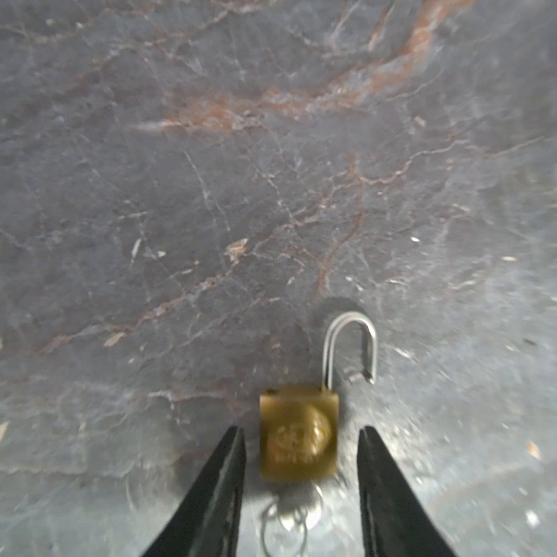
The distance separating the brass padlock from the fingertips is 11mm.
